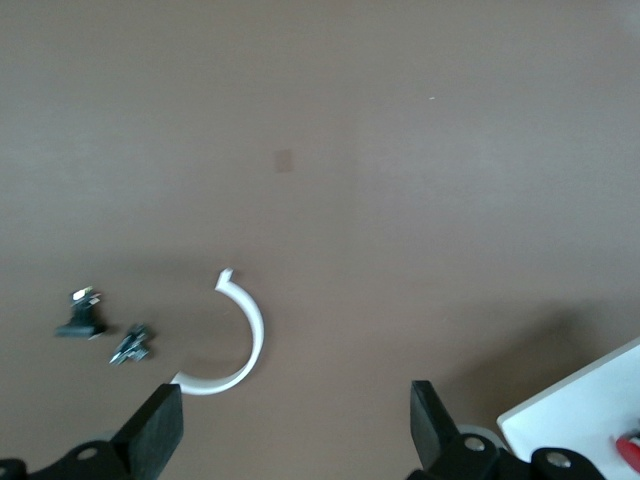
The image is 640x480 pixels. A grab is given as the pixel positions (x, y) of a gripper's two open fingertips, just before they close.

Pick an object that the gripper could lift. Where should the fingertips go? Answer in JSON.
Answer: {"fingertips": [[56, 316], [114, 324]]}

